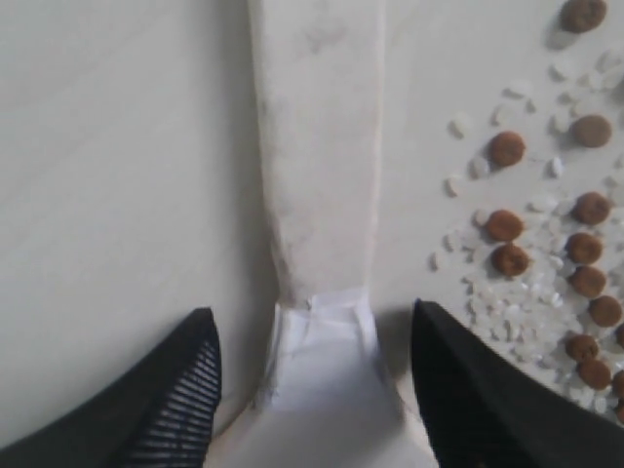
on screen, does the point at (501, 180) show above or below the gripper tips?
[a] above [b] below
a
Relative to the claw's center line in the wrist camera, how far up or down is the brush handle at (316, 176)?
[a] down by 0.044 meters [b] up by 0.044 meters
b
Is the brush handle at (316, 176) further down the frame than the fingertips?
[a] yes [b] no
b
